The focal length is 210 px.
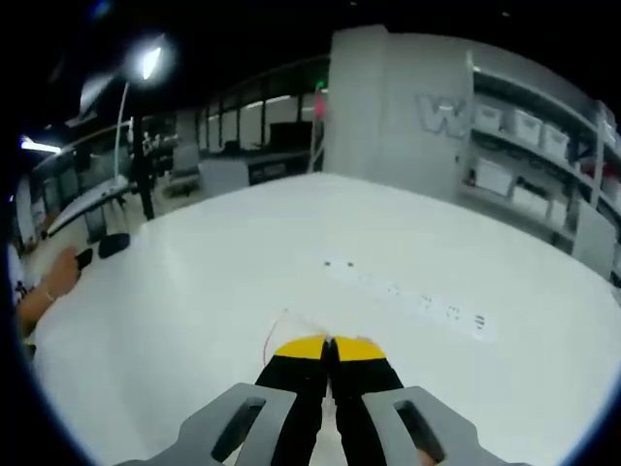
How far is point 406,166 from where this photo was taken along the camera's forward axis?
2281 millimetres

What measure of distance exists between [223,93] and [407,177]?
4.138 metres

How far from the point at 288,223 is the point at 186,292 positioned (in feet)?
0.825

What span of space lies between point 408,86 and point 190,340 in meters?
2.887

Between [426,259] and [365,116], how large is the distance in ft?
8.107

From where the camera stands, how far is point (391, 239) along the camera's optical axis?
38.2 cm

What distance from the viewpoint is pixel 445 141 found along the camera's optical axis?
194.0cm

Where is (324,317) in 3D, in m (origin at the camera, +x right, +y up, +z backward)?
(0.001, -0.085, -0.214)

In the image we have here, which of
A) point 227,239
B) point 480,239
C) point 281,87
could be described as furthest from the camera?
point 281,87

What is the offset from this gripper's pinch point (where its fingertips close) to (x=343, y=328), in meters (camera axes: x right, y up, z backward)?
(0.010, -0.037, -0.074)

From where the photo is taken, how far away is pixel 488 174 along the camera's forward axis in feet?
5.017

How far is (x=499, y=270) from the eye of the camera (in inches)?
11.41

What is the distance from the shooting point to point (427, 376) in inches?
5.67

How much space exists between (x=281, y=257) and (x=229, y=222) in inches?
7.61

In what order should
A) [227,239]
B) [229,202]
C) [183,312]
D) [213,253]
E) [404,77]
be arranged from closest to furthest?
[183,312] → [213,253] → [227,239] → [229,202] → [404,77]

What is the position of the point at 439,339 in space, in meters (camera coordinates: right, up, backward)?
(0.127, -0.109, -0.182)

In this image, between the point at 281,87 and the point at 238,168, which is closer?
the point at 238,168

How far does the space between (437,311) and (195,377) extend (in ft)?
0.913

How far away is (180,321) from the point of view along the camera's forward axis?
18.2cm

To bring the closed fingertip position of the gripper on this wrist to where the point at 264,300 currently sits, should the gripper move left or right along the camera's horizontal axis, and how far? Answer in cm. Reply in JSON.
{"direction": "left", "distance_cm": 8.2}

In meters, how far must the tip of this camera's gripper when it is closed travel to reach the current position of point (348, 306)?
0.106

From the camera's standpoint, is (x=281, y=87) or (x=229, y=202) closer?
(x=229, y=202)

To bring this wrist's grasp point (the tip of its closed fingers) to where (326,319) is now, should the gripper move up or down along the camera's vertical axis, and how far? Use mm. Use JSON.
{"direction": "down", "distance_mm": 31}

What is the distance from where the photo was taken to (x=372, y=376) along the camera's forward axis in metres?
0.069

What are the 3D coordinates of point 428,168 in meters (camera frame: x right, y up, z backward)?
(1.272, 0.878, -2.157)

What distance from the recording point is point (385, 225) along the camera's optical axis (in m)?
0.437

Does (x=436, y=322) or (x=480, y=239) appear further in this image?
(x=480, y=239)
